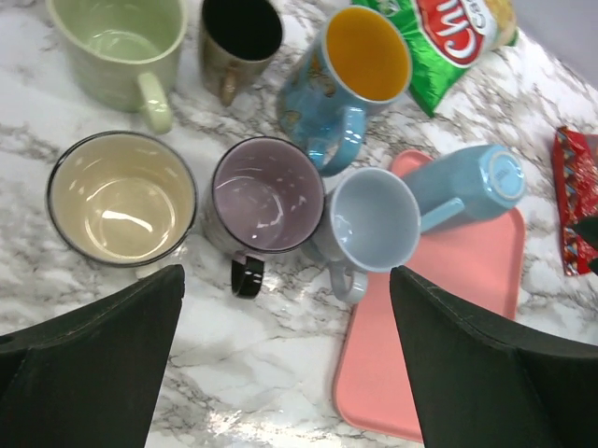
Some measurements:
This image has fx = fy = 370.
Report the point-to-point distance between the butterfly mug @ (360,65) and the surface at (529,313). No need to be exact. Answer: 39 centimetres
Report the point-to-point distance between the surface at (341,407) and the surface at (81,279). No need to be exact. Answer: 26 centimetres
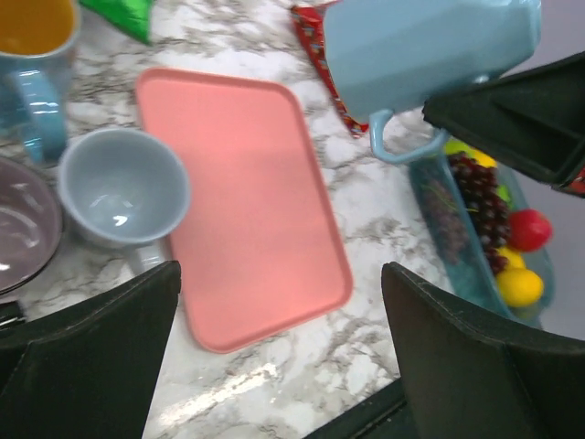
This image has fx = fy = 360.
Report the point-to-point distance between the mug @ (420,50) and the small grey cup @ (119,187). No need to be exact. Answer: 24 centimetres
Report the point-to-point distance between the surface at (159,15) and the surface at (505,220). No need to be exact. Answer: 59 centimetres
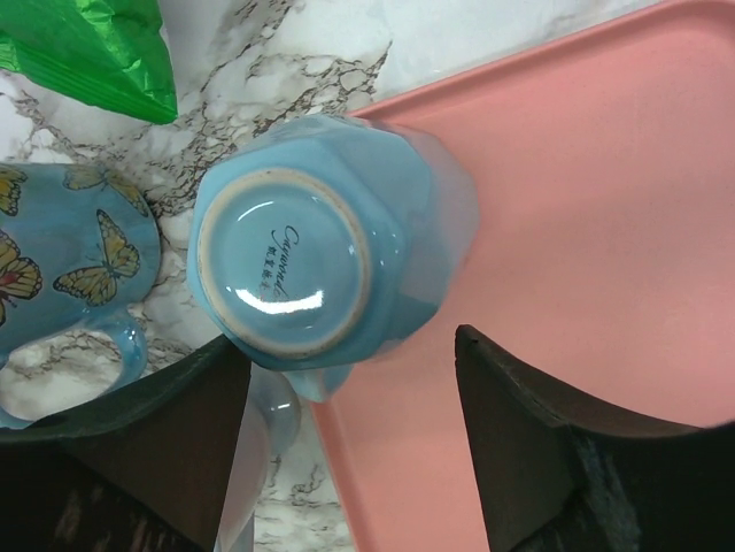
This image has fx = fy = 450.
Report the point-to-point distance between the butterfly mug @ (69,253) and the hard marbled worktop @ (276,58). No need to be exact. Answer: 13 centimetres
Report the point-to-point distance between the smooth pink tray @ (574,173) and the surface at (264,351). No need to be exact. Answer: 15 centimetres
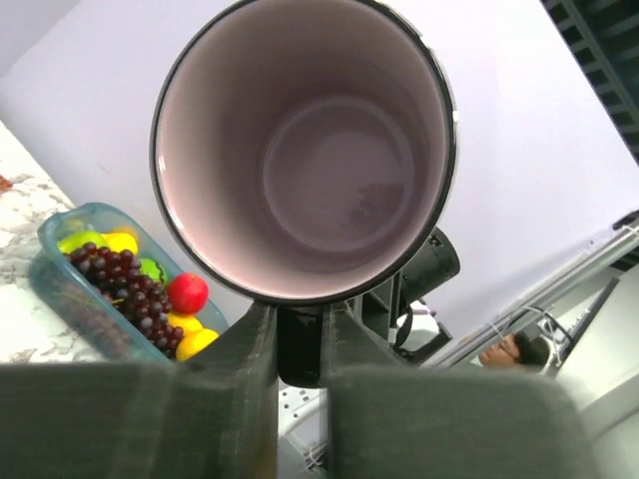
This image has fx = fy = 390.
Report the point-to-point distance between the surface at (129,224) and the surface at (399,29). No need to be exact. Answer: 75 centimetres
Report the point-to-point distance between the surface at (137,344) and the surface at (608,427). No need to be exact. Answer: 307 centimetres
